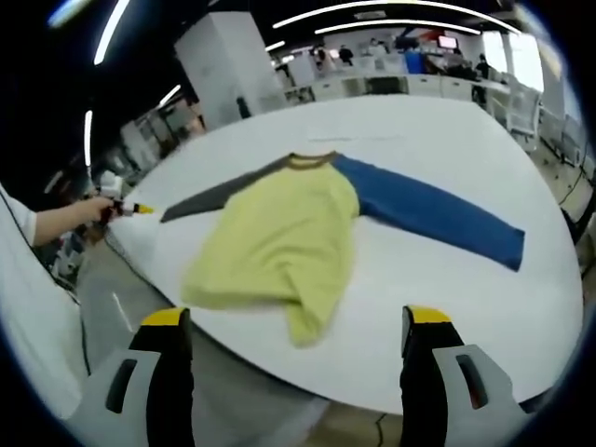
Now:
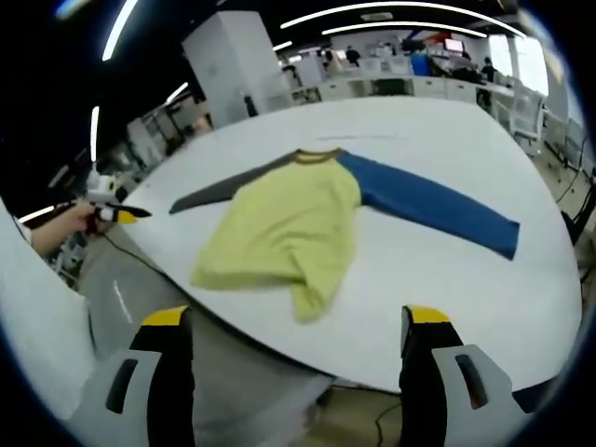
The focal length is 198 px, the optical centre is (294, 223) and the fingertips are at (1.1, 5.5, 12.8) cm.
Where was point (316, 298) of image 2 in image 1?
[312, 321]
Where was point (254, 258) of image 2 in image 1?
[247, 275]
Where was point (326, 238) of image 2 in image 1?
[322, 254]
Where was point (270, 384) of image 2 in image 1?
[267, 407]
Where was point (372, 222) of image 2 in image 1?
[371, 233]
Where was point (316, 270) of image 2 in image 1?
[312, 290]
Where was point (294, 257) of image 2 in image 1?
[289, 275]
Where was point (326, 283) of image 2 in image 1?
[323, 305]
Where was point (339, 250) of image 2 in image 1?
[336, 268]
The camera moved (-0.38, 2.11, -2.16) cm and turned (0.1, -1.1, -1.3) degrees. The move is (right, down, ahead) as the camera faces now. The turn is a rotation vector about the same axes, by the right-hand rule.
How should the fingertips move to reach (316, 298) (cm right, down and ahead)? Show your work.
In image 1: (312, 321)
Lens distortion: too large to triangulate
Depth by eye ≈ 22.5 cm
Right of the camera ≈ 2.5 cm
Down from the camera ≈ 9.1 cm
Offset = (right, down, depth) - fingertips = (2.5, 9.1, 22.5) - (1.1, 5.5, 12.8) = (1.4, 3.6, 9.7) cm
If I closed now, would that point be between the fingertips? no
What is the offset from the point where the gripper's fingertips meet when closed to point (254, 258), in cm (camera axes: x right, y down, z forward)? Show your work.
In image 1: (247, 275)
Lens distortion: too large to triangulate
Depth by eye ≈ 30.3 cm
Right of the camera ≈ -6.3 cm
Down from the camera ≈ 5.5 cm
Offset = (right, down, depth) - fingertips = (-6.3, 5.5, 30.3) - (1.1, 5.5, 12.8) = (-7.4, 0.0, 17.5) cm
If I closed now, would that point be between the fingertips? no
